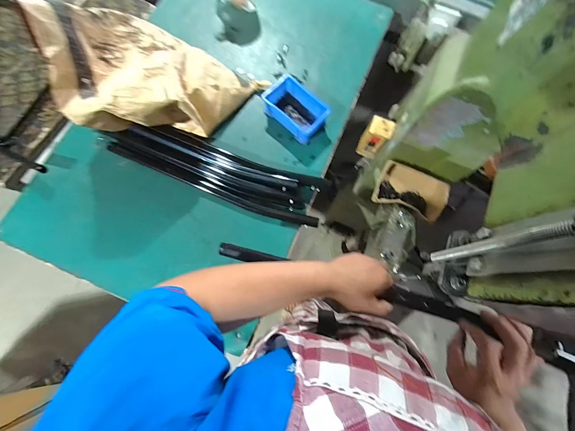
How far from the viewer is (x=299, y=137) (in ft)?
2.243

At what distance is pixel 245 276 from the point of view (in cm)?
34.8

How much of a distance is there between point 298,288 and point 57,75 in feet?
1.697

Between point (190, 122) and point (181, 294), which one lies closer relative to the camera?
point (181, 294)

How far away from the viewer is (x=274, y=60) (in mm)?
764

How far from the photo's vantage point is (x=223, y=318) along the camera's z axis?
1.063ft

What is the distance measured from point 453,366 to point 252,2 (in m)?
0.967

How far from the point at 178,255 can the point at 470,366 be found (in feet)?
1.826

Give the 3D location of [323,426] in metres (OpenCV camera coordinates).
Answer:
(0.025, 0.148, 0.196)

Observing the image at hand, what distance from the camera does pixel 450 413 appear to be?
0.242 meters

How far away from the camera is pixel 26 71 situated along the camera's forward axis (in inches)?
29.15

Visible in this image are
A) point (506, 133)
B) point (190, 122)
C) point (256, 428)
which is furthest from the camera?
point (190, 122)

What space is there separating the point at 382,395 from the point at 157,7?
1.026 m

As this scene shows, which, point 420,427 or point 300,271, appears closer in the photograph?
point 420,427

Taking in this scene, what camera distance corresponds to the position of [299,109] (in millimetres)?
719

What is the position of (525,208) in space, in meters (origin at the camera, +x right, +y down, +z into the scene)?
(0.187, -0.006, 0.221)

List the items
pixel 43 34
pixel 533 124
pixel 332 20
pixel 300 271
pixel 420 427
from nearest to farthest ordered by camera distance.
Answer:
pixel 420 427
pixel 533 124
pixel 300 271
pixel 43 34
pixel 332 20

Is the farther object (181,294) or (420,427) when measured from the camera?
(181,294)

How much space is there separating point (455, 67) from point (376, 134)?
0.192 m

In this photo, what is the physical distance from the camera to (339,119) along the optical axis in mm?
721

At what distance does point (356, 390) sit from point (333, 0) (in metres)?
1.020

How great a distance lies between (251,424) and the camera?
0.650 ft

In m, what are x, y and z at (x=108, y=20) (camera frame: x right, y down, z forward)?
(-0.331, -0.360, 0.519)
